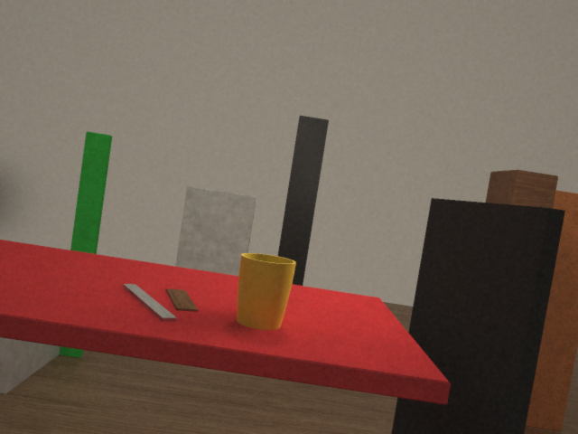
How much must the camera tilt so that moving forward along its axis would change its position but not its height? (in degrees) 3
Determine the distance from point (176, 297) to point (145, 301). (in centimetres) 7.6
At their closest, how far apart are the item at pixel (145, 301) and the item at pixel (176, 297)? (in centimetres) 2.2
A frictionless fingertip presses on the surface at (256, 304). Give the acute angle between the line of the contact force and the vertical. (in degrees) 84
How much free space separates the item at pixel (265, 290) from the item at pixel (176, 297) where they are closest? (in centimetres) 6.2
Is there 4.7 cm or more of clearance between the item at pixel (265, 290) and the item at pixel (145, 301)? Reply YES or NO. YES
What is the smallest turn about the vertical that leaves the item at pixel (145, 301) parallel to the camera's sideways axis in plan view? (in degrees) 58
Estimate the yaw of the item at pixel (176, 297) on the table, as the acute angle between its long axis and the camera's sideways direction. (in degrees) 70
